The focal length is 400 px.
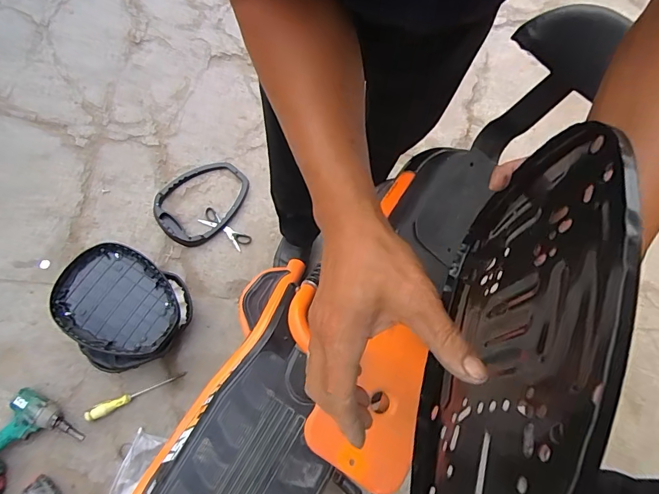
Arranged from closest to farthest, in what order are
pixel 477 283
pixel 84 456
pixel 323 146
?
pixel 323 146
pixel 477 283
pixel 84 456

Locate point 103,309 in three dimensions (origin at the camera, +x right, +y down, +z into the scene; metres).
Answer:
(-0.559, 0.152, 0.958)

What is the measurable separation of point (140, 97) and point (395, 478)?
4.262 feet

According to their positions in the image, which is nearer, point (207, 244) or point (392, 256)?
point (392, 256)

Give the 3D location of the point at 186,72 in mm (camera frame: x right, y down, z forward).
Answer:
(-501, -612, 1334)

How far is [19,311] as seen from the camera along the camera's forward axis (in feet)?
3.330

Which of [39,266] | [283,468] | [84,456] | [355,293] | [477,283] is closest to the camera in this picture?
[355,293]

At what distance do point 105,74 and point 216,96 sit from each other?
387mm

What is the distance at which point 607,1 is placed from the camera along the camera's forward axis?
1.776m

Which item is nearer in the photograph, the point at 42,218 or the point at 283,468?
the point at 283,468

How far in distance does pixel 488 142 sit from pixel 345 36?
46.9cm

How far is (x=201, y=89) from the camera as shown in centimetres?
132.8

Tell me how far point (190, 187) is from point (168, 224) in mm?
139

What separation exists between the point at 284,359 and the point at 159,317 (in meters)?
0.379

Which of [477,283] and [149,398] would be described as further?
[149,398]

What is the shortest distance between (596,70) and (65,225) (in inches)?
49.94

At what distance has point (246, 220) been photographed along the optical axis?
47.64 inches

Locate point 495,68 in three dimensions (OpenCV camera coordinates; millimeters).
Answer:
(587, -644, 1483)

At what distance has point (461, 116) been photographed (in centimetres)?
141.6

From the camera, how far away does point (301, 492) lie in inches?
30.15

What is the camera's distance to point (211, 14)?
141.0 centimetres

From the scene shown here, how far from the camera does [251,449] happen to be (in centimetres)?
75.5

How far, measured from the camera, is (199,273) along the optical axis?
3.706 feet
